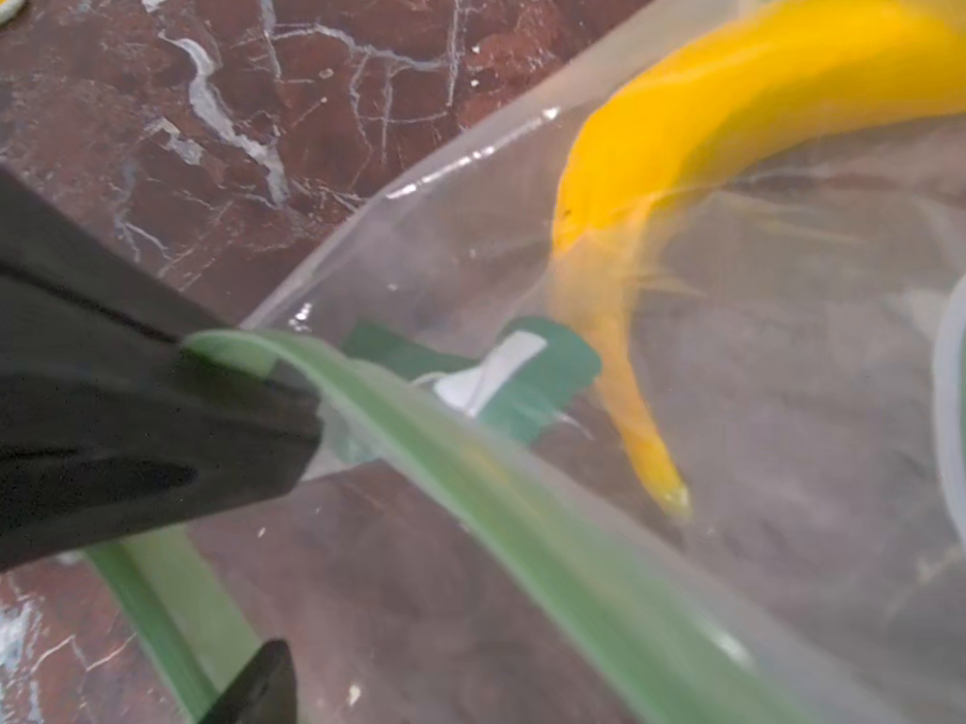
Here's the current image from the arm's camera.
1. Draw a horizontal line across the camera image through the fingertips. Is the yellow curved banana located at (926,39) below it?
no
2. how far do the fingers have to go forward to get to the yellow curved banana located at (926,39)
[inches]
3.2 inches
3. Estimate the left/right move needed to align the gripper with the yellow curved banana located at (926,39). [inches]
right: 3.5 inches
